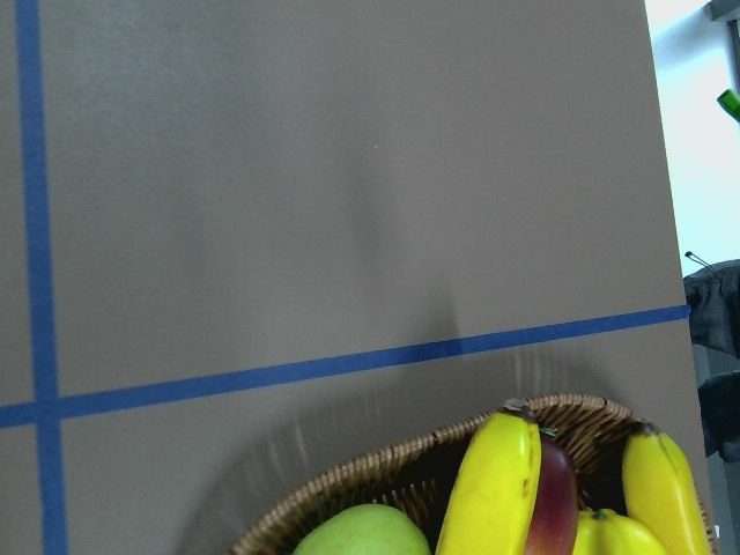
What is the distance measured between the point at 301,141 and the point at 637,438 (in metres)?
0.247

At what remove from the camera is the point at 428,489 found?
0.300 metres

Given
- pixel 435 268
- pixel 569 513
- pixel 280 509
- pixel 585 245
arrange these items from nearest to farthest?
pixel 280 509
pixel 569 513
pixel 435 268
pixel 585 245

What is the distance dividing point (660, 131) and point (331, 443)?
1.058 ft

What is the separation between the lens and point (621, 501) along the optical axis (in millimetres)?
312

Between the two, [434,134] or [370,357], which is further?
[434,134]

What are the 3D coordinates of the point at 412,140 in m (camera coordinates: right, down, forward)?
(0.025, -0.081, 0.321)

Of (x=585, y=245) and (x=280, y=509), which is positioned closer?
(x=280, y=509)

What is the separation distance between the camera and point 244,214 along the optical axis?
0.931 ft

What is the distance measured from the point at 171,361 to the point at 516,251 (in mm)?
214

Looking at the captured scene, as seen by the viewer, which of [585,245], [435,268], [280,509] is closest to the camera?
[280,509]

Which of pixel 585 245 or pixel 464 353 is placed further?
pixel 585 245

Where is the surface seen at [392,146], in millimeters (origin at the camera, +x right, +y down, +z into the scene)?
(13, -77, 316)

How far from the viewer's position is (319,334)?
11.49 inches

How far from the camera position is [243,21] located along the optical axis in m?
0.292

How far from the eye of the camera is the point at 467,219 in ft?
1.081

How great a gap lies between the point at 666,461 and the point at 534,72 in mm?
251

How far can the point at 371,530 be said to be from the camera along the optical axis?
9.58 inches

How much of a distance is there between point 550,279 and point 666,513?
146 millimetres

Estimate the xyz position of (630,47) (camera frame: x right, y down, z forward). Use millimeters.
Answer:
(189, -165, 386)

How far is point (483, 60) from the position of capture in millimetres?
343

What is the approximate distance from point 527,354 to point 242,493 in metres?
0.187

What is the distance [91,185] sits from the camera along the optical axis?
0.260m
